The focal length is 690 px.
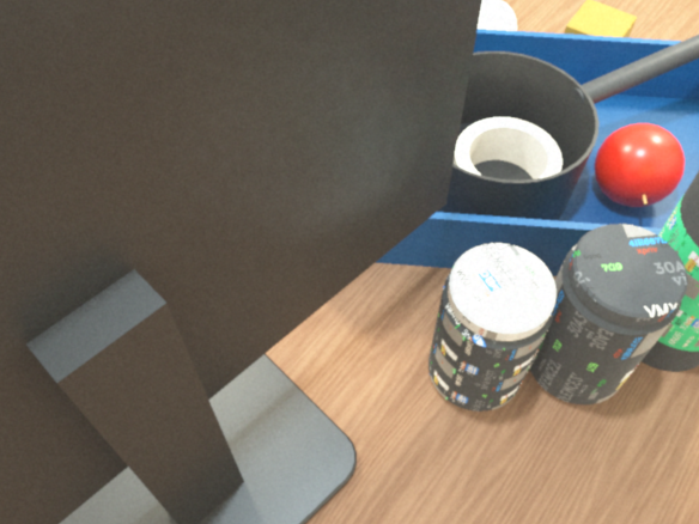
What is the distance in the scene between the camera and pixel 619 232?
492 mm

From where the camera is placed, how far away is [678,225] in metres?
0.49

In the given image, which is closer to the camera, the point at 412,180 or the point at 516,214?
the point at 412,180

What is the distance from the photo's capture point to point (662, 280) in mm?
469

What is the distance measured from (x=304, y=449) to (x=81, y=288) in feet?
0.95

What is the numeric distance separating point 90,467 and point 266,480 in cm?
16.3

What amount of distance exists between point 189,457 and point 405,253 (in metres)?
0.29

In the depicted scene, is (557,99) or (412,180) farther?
(557,99)

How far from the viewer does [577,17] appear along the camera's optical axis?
2.525 feet

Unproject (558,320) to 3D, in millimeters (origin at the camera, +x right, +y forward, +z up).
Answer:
(155, 510, -43)

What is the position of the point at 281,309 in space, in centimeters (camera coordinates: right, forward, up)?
(-4.5, 45.8, -3.1)

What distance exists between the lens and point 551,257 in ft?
2.05

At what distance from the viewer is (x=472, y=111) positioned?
0.74m

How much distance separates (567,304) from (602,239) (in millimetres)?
52

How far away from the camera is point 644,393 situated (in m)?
0.58

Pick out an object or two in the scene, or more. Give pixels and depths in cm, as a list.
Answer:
- jar (490,326): 46.3 cm

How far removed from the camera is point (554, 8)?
0.87m

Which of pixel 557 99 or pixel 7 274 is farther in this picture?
pixel 557 99
